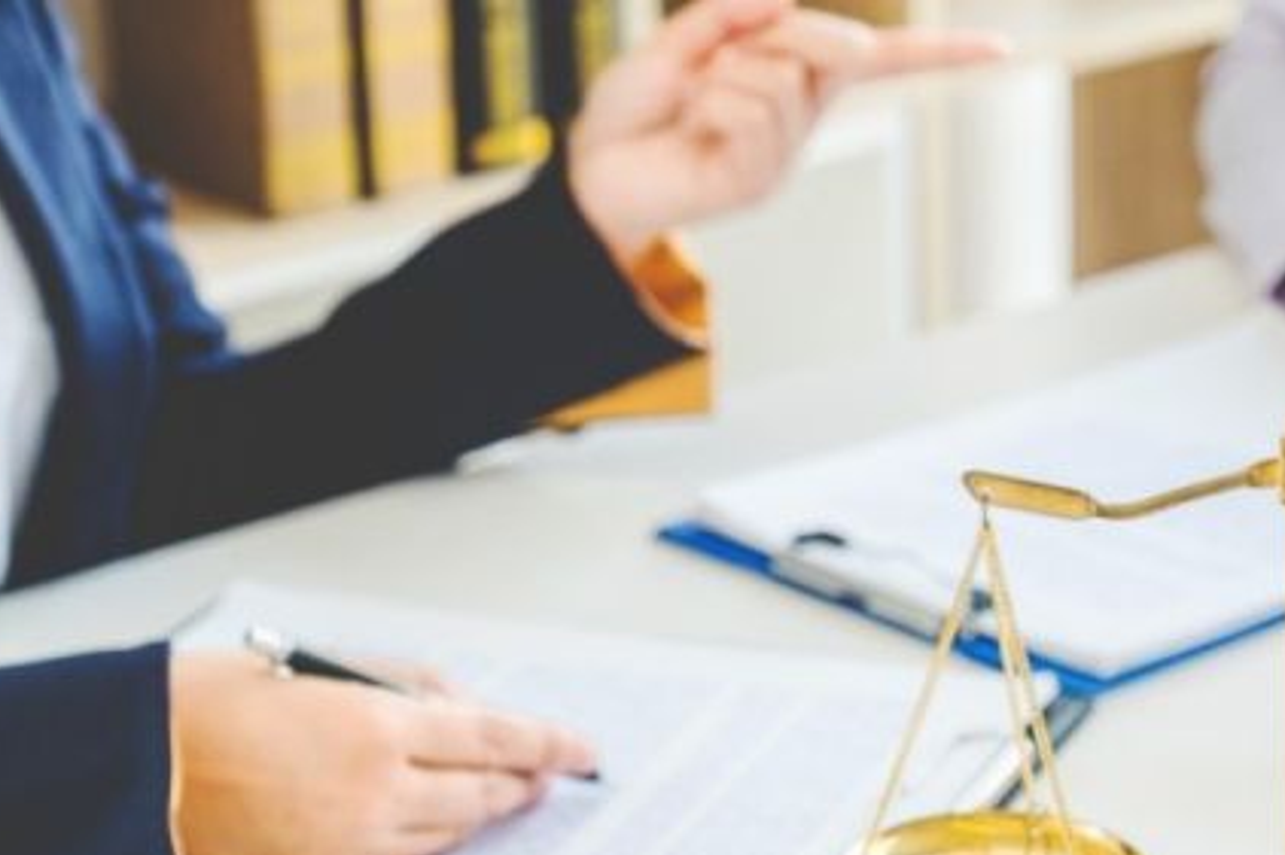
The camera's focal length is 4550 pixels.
Operator: Can you tell how far the white paper at (x=1149, y=454) is from the camera? Answer in feet.
Robot: 4.5 feet.
Operator: how far away is the white paper at (x=1149, y=454) from the pen in hand at (x=339, y=670)
Answer in feet.
Robot: 1.0 feet.
